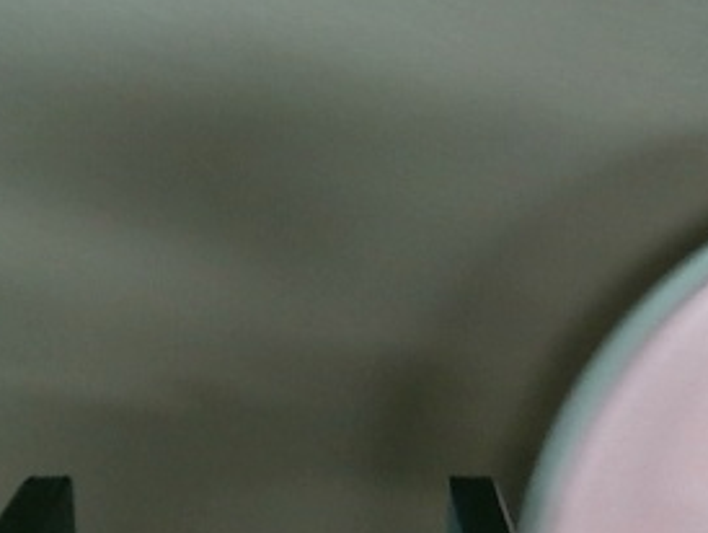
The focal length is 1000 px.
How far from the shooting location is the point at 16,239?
0.719 feet

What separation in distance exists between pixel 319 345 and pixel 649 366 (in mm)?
78

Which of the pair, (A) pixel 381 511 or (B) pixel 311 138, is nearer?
(B) pixel 311 138

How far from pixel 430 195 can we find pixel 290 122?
36 mm

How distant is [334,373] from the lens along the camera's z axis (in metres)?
0.24

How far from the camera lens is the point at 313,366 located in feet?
0.78

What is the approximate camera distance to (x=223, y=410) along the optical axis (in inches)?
9.39

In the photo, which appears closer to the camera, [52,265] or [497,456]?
[52,265]

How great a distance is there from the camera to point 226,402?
0.24m

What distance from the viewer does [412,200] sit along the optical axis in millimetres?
230

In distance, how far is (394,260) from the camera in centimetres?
23.4

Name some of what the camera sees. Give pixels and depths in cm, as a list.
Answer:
- beige plate (652, 311): 24.0 cm

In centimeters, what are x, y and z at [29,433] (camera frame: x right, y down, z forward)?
(-7.4, 3.8, 23.3)

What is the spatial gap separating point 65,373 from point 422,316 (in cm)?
8.3

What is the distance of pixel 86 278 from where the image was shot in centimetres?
22.4

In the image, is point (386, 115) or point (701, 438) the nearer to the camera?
point (386, 115)

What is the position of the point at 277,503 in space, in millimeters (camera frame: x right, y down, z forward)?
(-19, 56, 248)

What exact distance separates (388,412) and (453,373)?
0.059ft
